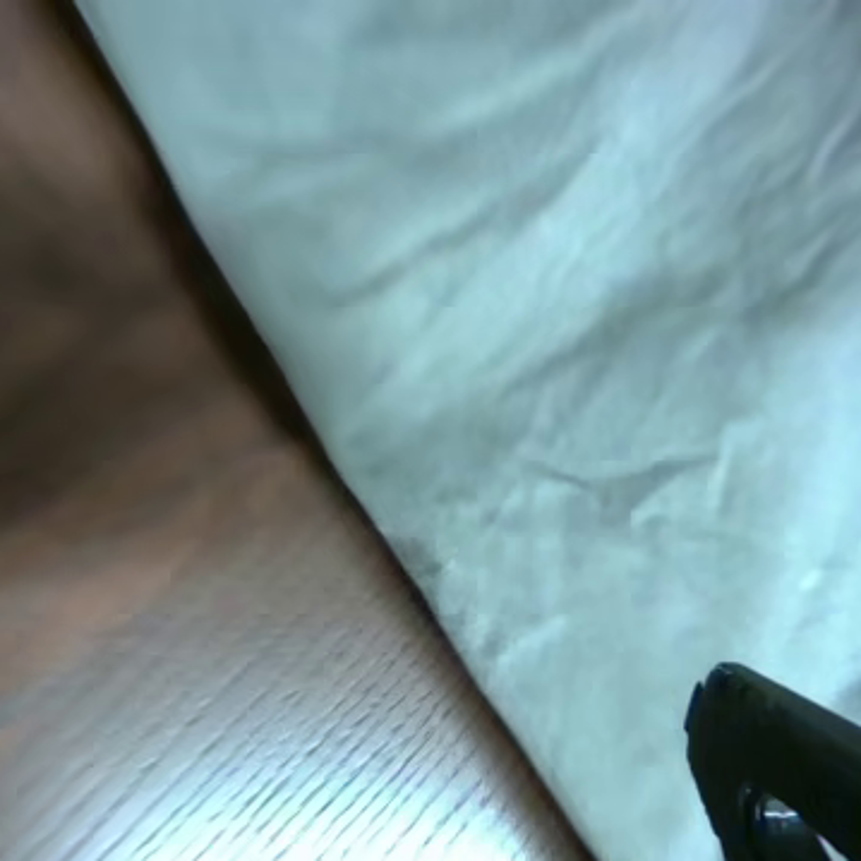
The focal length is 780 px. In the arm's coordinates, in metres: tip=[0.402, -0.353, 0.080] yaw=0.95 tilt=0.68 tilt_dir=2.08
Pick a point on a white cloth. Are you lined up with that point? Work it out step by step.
White cloth: pixel (651, 250)
Spot straight below the gripper: (200, 634)
Offset right in the picture: about 0.125 m
Offset up in the picture: about 0.104 m
Picture right, in the arm's axes = (cos(yaw), sin(yaw)) = (cos(0.95), sin(0.95)) = (0.582, 0.813)
Picture up, in the arm's axes = (-sin(yaw), cos(yaw)) = (-0.813, 0.582)
Move = offset right * picture right + offset up * picture up = 0.125 * (0.582, 0.813) + 0.104 * (-0.813, 0.582) = (-0.012, 0.162) m
Target = tip + move = (0.402, -0.353) + (-0.012, 0.162) = (0.390, -0.191) m
Distance to move = sqrt((-0.012)^2 + 0.162^2) = 0.162 m
Lined up (within 0.02 m)? 0.162 >= 0.02, so no
